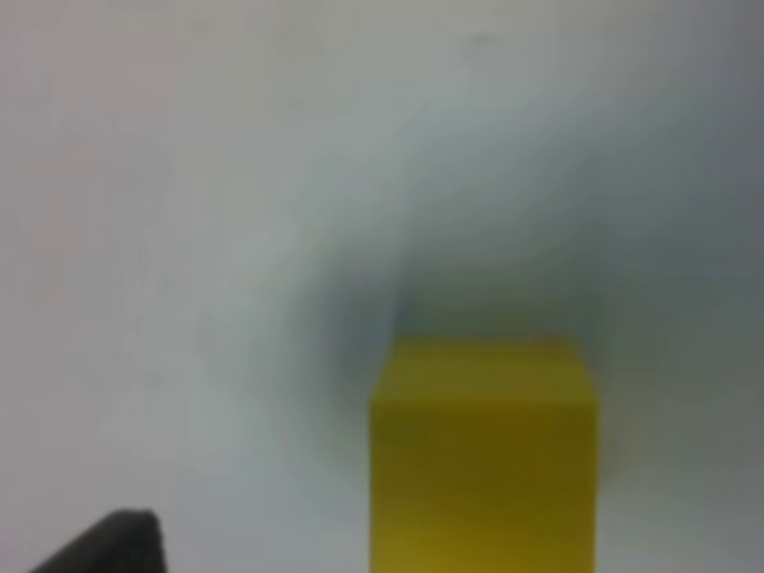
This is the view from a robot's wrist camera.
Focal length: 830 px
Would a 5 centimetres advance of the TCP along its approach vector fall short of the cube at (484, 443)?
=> Nope.
